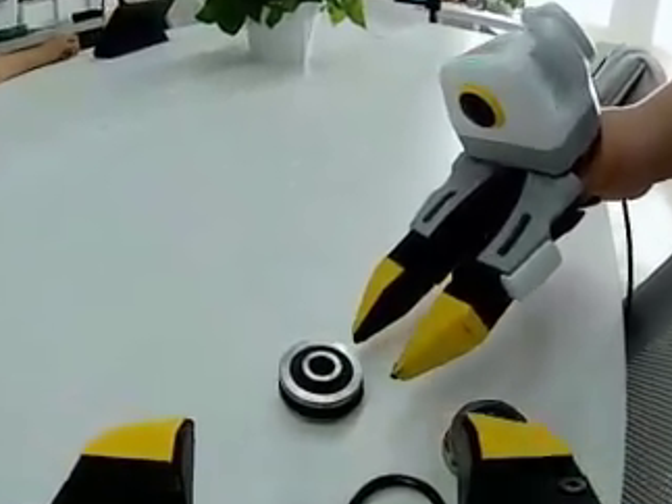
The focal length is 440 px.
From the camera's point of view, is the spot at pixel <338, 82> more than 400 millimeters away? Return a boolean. True
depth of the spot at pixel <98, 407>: Looking through the camera, the spot at pixel <98, 407> is about 198 millimeters away.
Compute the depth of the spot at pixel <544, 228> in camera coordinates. The distance between the lens and the spot at pixel <544, 228> is 196 millimeters.
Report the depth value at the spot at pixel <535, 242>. Looking through the camera, the spot at pixel <535, 242> is about 194 millimeters away.
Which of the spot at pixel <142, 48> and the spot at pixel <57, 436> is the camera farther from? Ranking the spot at pixel <142, 48> and the spot at pixel <57, 436> by depth, the farther comes out as the spot at pixel <142, 48>.
